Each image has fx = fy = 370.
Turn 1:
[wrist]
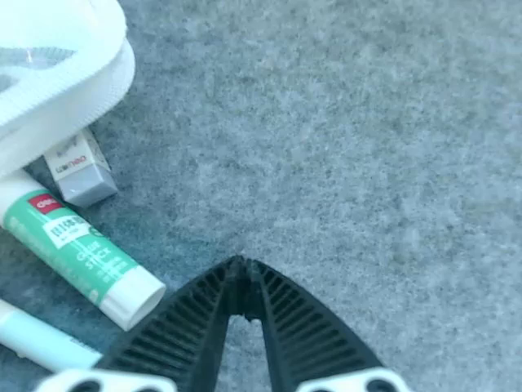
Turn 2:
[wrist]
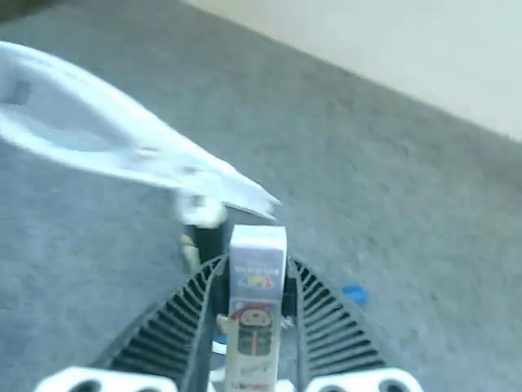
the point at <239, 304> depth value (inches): 5
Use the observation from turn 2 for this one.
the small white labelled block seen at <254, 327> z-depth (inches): 5
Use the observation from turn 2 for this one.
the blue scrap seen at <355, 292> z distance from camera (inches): 12
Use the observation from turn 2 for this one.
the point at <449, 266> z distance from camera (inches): 13
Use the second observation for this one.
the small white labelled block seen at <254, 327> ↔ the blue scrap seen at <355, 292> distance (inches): 8
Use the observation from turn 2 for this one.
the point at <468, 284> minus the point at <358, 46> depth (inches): -6
